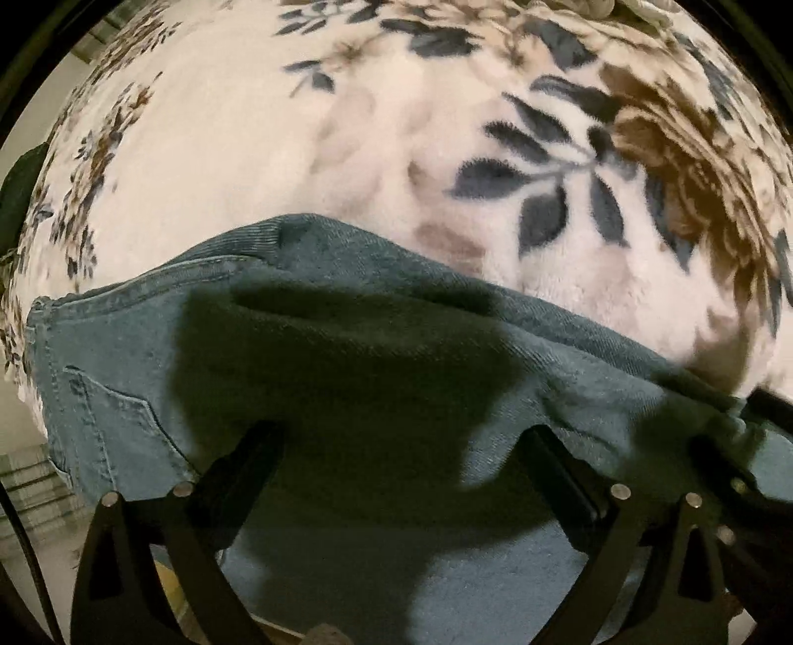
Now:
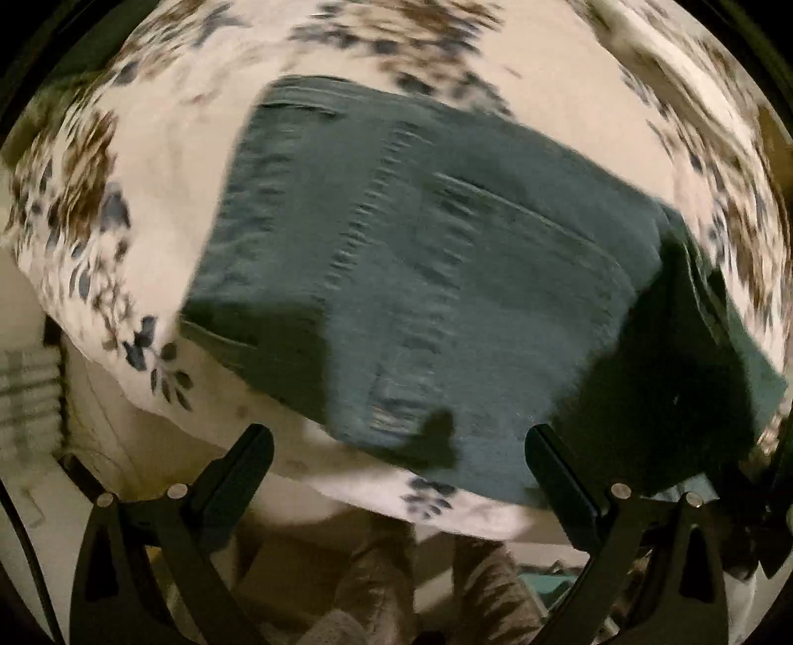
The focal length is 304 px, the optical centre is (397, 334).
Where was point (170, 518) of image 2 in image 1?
on the gripper
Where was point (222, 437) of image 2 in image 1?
[95, 492]
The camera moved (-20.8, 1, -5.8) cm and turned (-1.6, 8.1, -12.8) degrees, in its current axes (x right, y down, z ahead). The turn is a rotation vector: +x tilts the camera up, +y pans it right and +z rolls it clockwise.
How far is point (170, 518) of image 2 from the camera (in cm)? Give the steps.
In image 1: it moves with the camera, so can't triangulate
Depth ≈ 4.7 cm
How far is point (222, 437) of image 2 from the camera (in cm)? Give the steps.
In image 1: (95, 492)
Lens distortion: too large to triangulate
Depth ≈ 15.6 cm
